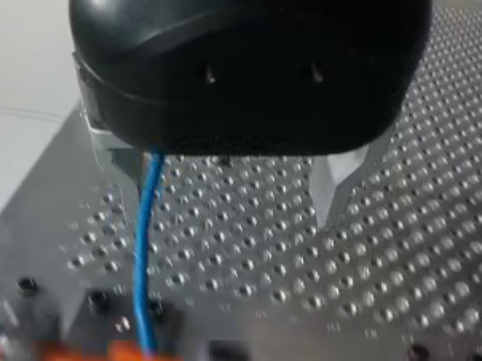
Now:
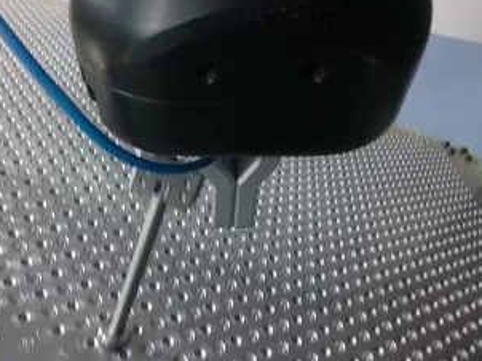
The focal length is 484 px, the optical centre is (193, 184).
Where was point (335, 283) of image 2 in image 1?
out of view
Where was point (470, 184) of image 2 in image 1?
out of view
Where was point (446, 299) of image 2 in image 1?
out of view
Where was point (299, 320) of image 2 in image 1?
out of view
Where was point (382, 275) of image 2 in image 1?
out of view
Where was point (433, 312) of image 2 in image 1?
out of view
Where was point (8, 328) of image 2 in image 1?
out of view
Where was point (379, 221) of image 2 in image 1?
out of view
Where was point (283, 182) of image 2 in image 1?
out of view
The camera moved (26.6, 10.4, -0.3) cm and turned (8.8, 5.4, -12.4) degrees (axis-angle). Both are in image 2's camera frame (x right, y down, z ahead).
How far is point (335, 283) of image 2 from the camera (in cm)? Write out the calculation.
Same point in image 1: out of view, so can't triangulate
Estimated depth ≈ 38.8 cm
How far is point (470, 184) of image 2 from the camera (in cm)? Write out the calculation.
Same point in image 1: out of view, so can't triangulate
Estimated depth ≈ 68.7 cm
